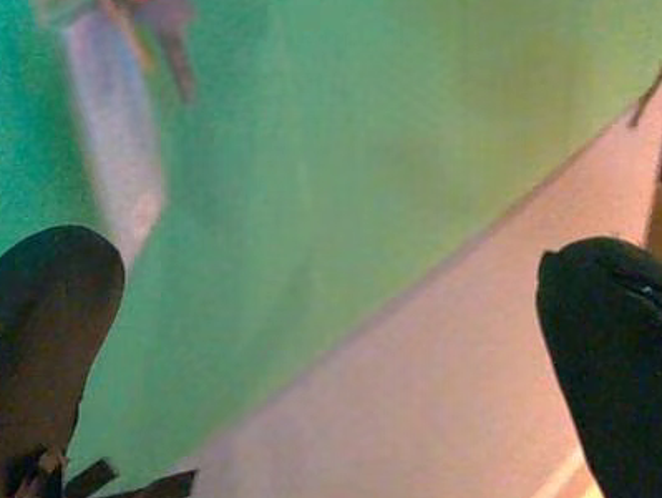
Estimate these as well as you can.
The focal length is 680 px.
Prompt: distance from camera to the surface at (x=642, y=294)? (in cm)
Response: 8.0

Prompt: What is the distance between the camera and the surface at (x=385, y=37)? (in cm)
Response: 31.9

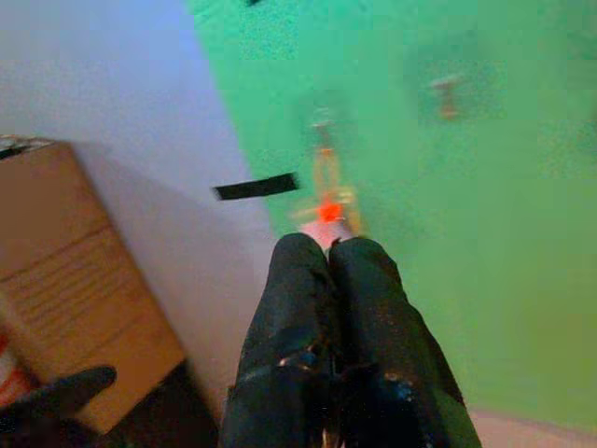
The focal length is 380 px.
Prompt: distance from camera to the surface at (x=311, y=88)? (in cm)
Response: 32.8

Prompt: What is the distance between the camera and the surface at (x=278, y=250)? (in cm)
Response: 8.8

